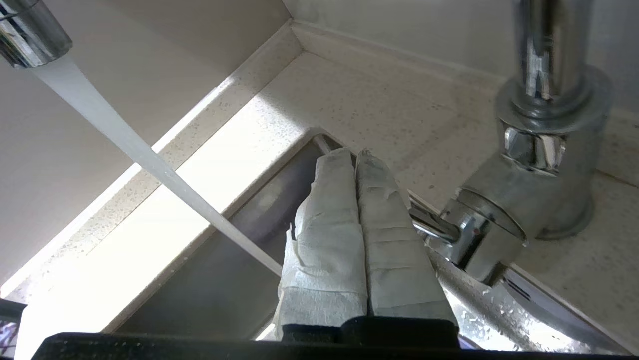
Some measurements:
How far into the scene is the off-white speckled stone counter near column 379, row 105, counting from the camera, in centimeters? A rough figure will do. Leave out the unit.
36
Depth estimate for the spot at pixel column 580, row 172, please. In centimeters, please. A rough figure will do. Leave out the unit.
16
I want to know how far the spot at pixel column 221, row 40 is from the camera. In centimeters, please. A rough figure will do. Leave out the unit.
45
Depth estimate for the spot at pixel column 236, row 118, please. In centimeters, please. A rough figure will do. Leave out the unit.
48
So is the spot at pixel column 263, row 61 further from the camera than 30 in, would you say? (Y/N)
N.
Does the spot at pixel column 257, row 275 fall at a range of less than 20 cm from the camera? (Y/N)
N.
